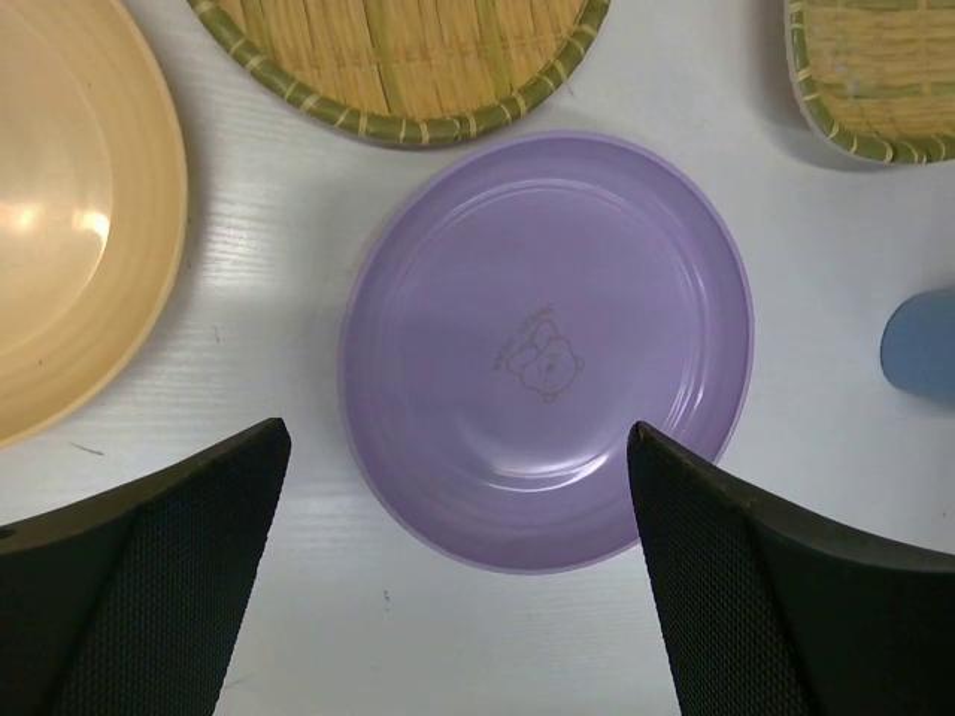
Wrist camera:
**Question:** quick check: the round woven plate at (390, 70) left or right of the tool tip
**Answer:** The answer is left.

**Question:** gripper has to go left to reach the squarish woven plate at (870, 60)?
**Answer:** No.

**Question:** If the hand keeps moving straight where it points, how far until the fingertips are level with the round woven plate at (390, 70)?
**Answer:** I'd say 150 millimetres.

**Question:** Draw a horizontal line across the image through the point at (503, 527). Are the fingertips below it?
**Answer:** No.

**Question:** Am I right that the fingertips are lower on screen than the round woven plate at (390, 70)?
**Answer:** Yes.

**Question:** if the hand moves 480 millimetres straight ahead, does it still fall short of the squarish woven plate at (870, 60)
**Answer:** No.

